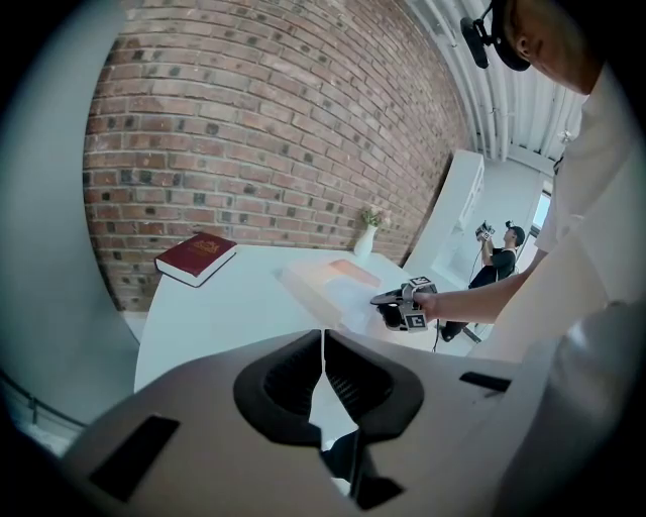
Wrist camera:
(1) what's the gap in depth from pixel 274,344 to pixel 274,135
[inches] A rough figure will do.
Solution: Approx. 15 inches
(2) Is pixel 404,253 or is pixel 403,309 the farther one from the camera?
Solution: Pixel 404,253
(3) which one is more distant pixel 337,386 or pixel 421,241
Solution: Pixel 421,241
(4) the depth at pixel 276,135 (inches)? A rough figure will do.
Solution: Approx. 19 inches
(5) Straight-line distance, pixel 276,135 to pixel 421,241 (inches)? A rough figure will do.
Solution: Approx. 64 inches
(6) distance pixel 403,309 and pixel 404,253
[inches] A rough figure will do.
Solution: Approx. 59 inches
